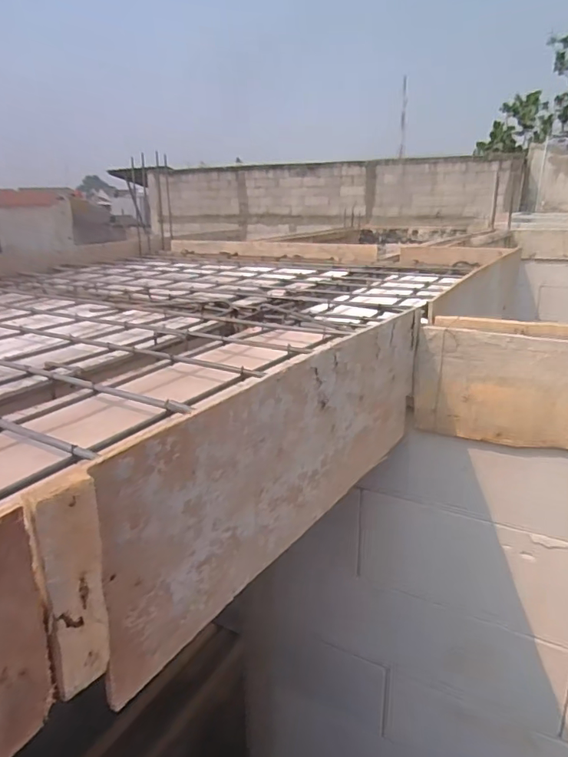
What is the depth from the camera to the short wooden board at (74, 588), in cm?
32.3
